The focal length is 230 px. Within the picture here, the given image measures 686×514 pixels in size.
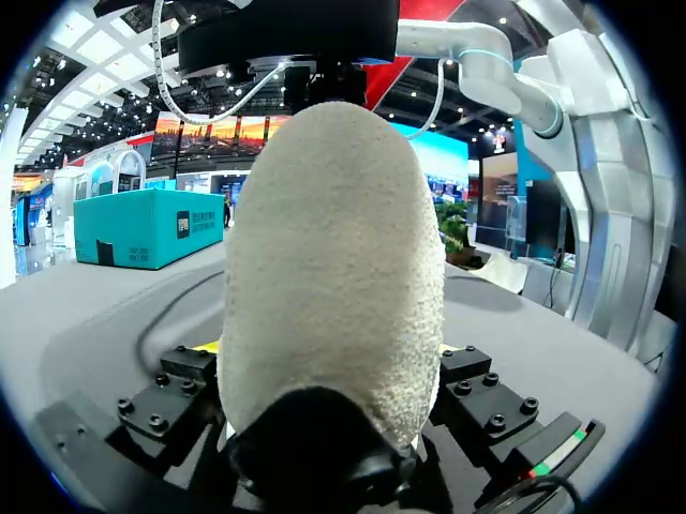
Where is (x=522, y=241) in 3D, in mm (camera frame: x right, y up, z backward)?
(1788, 143, -1620)

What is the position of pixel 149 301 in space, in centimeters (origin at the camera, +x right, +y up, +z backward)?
(-21.7, -5.2, -19.5)

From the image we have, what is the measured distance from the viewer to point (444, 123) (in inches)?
206.62

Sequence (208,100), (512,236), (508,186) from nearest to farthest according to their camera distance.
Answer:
(512,236) → (508,186) → (208,100)

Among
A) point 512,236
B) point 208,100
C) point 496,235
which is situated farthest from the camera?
point 208,100

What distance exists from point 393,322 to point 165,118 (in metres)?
7.245

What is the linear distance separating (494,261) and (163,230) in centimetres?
231.8

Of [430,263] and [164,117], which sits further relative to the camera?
[164,117]

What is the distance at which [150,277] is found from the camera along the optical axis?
0.266 metres

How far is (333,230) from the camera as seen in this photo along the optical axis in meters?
0.054

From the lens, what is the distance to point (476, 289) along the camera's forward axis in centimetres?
31.9

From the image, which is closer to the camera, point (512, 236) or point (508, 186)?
point (512, 236)

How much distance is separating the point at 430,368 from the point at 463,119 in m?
7.053

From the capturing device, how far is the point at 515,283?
1502 mm

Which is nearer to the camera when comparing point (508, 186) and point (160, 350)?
point (160, 350)

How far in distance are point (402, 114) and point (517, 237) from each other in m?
5.676

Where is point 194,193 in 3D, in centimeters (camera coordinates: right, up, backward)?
(-31.7, 14.2, -42.6)

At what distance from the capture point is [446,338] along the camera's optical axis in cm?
18.0

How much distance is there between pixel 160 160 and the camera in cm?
434.0

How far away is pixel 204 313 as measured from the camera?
19.8 cm

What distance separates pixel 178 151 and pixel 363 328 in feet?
21.978

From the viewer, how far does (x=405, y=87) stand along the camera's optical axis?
4.410m
